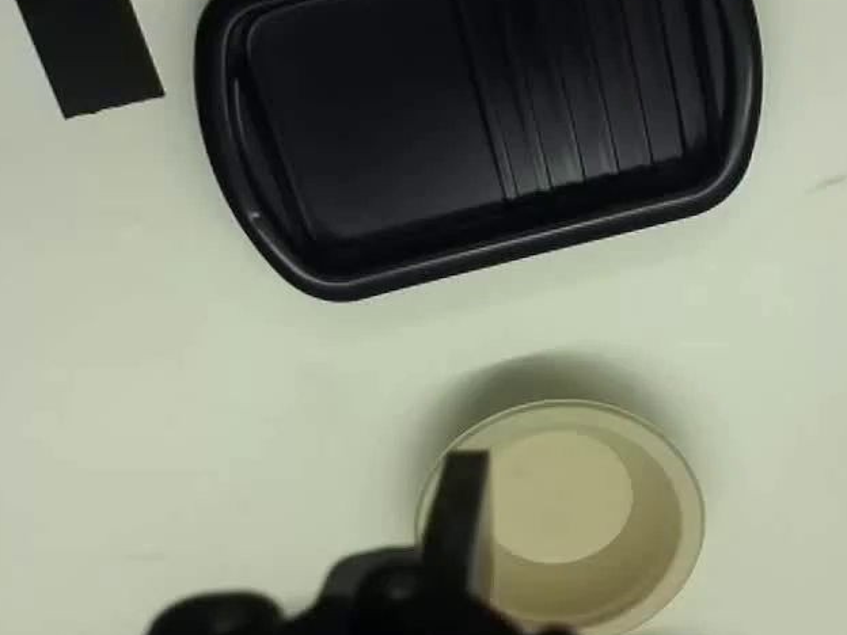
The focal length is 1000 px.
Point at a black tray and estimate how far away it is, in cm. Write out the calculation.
Location: (479, 79)
Edges: (212, 162), (755, 22)
Span in pixels = √((755 - 212)² + (162 - 22)²) = 561 px
Real span ≈ 26.1 cm
Distance from the camera = focal length × real span / span in pixels = 1000 × 26.1 / 561 = 46.5 cm
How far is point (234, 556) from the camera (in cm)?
57.9
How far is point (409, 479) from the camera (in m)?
0.568
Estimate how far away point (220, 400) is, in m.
0.540
